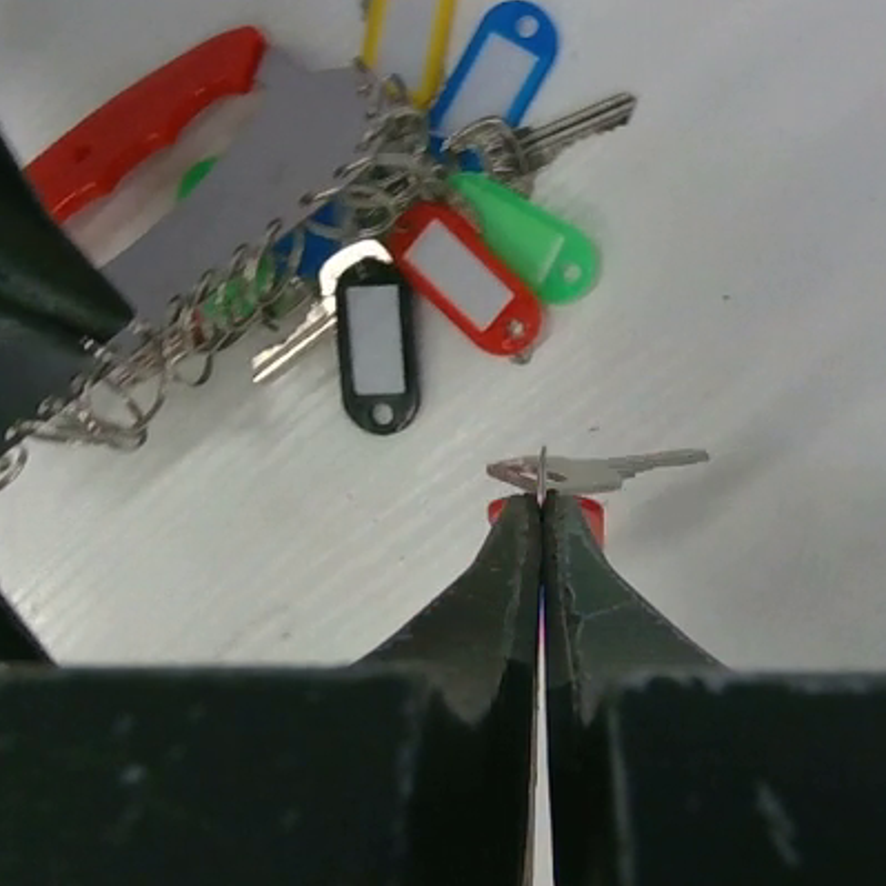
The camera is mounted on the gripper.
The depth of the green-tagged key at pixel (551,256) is 230 millimeters.
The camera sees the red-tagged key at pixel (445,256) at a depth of 231 millimeters.
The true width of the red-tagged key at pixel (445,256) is 20 millimeters.
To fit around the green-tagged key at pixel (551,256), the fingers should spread 18 millimeters.
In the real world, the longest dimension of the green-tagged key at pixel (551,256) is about 44 millimeters.
